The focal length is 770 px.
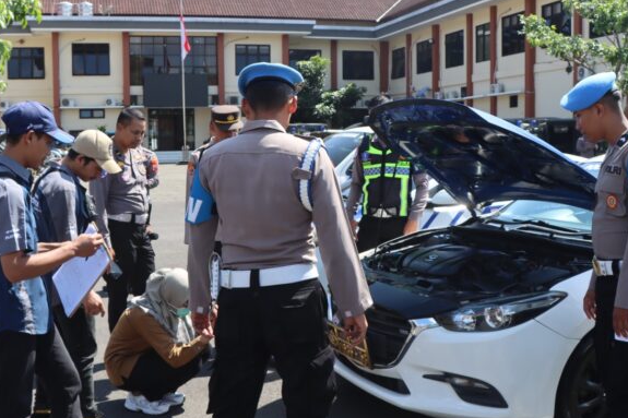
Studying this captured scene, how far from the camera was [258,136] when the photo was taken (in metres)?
3.06

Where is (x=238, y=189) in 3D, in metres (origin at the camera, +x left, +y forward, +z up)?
(0.30, 3.02, 0.08)

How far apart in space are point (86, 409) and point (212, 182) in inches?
71.0

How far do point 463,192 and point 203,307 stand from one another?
2.54 metres

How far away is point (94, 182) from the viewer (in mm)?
5326

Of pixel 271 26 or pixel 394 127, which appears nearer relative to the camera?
pixel 394 127

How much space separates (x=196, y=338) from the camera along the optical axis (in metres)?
4.54

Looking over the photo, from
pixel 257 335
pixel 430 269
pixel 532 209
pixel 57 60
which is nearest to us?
pixel 257 335

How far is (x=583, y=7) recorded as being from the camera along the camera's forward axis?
1914 centimetres

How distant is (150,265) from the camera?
225 inches

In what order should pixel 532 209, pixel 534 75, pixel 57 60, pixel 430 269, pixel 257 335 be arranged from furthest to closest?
1. pixel 57 60
2. pixel 534 75
3. pixel 532 209
4. pixel 430 269
5. pixel 257 335

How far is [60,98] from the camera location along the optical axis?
123 ft

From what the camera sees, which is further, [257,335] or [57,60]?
[57,60]

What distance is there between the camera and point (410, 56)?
131ft

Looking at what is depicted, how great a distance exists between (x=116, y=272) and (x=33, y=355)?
1.47m

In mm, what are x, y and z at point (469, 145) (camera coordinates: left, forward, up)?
(-906, 4533, 371)

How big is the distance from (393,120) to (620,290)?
1.91 m

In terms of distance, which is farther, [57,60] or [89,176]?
[57,60]

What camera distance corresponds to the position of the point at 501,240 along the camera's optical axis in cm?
479

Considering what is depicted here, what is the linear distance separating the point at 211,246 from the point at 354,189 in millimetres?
3183

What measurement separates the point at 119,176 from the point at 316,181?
2882 mm

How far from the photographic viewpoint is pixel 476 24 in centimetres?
3428

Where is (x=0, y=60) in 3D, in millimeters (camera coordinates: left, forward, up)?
(7081, 16984, 3358)
